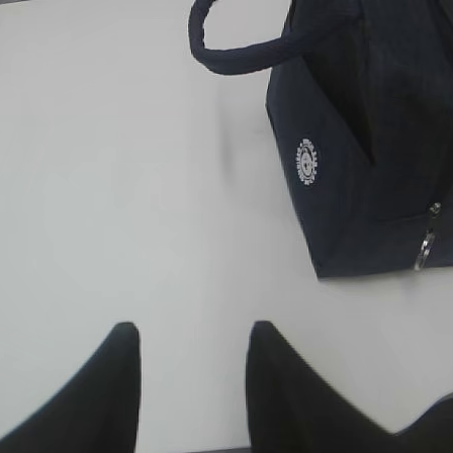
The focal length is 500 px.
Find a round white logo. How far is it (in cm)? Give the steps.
Location: (305, 157)
Edges: (306, 139), (306, 184)
Size in the image = 184 - 139 = 45 px
Physical size ≈ 3.5 cm
Depth = focal length · physical size / size in the image = 500 · 3.5 / 45 = 38.9 cm
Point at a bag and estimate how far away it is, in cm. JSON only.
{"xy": [386, 98], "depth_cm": 27.1}
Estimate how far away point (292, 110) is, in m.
0.400
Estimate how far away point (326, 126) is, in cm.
34.1
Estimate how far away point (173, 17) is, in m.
0.636
